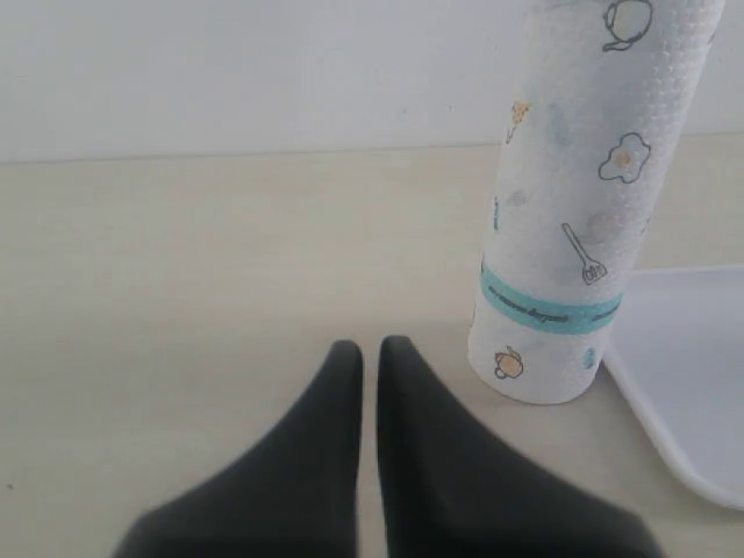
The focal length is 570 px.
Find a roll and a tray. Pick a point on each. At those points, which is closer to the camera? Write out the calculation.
Roll: at (577, 233), depth ≈ 27.4 cm
Tray: at (686, 384), depth ≈ 34.8 cm
Compare the depths: 27.4 < 34.8
Closer: roll
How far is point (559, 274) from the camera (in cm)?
28.9
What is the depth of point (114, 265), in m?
0.47
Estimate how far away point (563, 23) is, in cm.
23.5
